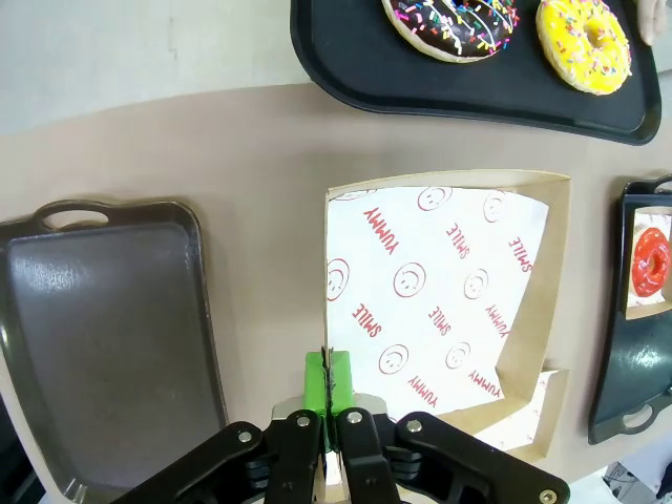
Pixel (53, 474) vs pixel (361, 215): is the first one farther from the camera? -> Yes
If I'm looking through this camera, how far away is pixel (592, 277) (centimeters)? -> 40.8
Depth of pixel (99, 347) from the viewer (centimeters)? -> 35.4
